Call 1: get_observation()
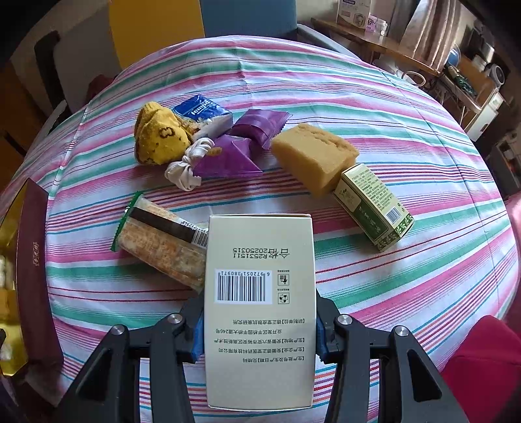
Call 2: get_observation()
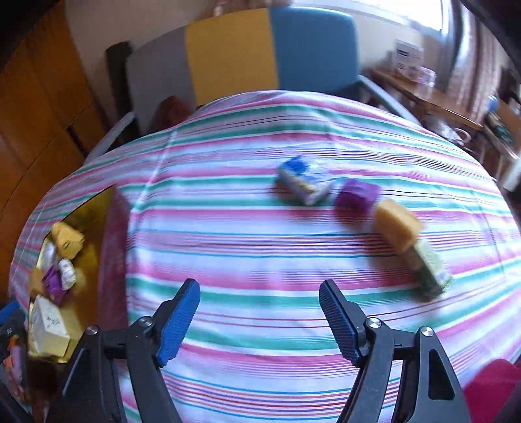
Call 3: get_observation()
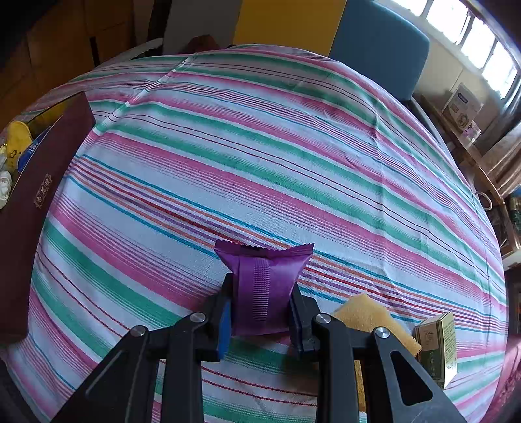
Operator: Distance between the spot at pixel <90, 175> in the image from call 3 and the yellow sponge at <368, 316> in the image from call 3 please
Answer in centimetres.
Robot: Approximately 25.8cm.
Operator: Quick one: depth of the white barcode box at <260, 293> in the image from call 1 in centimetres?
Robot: Approximately 8.9cm.
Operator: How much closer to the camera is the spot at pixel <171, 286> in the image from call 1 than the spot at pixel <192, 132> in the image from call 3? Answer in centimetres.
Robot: 3.5cm.
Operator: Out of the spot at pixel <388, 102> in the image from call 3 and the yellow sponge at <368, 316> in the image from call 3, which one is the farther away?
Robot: The spot at pixel <388, 102> in the image from call 3.
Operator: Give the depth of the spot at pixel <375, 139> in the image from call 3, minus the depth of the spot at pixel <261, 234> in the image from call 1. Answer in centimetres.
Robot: 13.2cm.
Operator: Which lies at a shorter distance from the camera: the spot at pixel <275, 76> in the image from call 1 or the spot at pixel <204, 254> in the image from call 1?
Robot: The spot at pixel <204, 254> in the image from call 1.
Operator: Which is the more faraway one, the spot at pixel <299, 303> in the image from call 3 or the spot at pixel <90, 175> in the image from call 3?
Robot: The spot at pixel <90, 175> in the image from call 3.
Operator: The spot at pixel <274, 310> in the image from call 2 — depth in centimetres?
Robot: Approximately 19.3cm.
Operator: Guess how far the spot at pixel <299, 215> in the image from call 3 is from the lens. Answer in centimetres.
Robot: Approximately 15.5cm.
